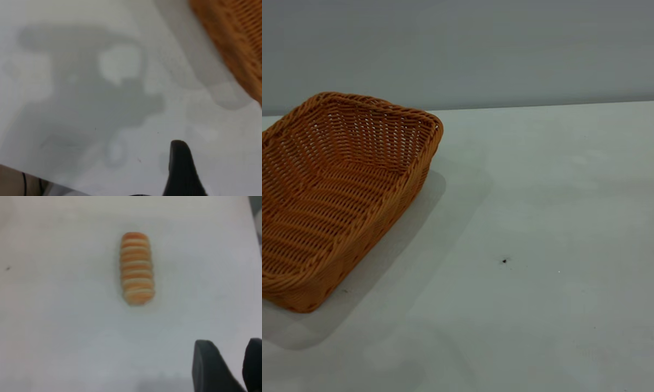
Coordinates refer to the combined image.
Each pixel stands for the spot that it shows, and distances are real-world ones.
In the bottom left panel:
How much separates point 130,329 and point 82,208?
0.919ft

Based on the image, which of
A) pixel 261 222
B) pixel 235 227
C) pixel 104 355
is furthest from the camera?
pixel 261 222

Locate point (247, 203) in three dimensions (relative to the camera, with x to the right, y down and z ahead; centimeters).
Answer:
(25.8, -20.1, 56.5)

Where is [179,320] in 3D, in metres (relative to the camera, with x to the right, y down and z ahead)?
(0.091, 0.050, 0.468)

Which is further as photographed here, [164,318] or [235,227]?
[235,227]

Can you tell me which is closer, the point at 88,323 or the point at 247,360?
the point at 247,360

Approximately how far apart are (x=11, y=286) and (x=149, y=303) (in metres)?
0.26

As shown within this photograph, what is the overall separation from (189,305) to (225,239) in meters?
0.17

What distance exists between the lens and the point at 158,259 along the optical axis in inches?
19.99

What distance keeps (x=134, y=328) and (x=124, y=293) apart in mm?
68

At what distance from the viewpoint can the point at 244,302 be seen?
0.49 meters

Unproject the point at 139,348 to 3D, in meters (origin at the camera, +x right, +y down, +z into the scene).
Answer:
(0.015, 0.097, 0.447)

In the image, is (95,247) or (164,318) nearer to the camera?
(164,318)

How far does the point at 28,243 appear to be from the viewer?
50.4 cm

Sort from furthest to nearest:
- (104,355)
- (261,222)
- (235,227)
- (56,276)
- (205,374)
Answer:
1. (261,222)
2. (235,227)
3. (56,276)
4. (104,355)
5. (205,374)

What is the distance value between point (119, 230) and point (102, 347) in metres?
0.24

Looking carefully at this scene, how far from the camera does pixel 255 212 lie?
68.1 cm

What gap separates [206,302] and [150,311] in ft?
0.35

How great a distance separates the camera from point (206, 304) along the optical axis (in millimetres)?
481

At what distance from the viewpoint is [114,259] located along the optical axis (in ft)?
1.65

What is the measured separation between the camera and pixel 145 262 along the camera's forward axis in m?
0.46

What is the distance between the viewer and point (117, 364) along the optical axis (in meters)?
0.44

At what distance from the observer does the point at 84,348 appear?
44.2 cm
